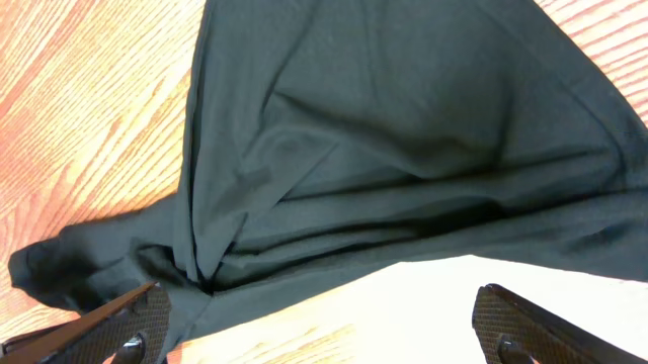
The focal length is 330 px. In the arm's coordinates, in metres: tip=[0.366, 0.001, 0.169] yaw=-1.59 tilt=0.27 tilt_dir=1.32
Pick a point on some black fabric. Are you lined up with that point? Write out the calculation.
Black fabric: pixel (412, 132)
Spot straight below the gripper: (381, 150)
Offset right in the image ≈ 0.022 m
Offset up in the image ≈ 0.012 m
Image right, in the arm's axes = (cos(yaw), sin(yaw)) = (cos(-1.59), sin(-1.59)) = (-0.019, -1.000)
Image up, in the arm's axes = (-sin(yaw), cos(yaw)) = (1.000, -0.019)
Move = offset right × image right + offset up × image up = 0.022 × (-0.019, -1.000) + 0.012 × (1.000, -0.019) = (0.012, -0.022) m
Goal = tip + move = (0.366, 0.001) + (0.012, -0.022) = (0.378, -0.021) m
Length of the move = √(0.012² + (-0.022)²) = 0.025 m
Lined up (within 0.02 m)? 0.025 ≥ 0.02, so no
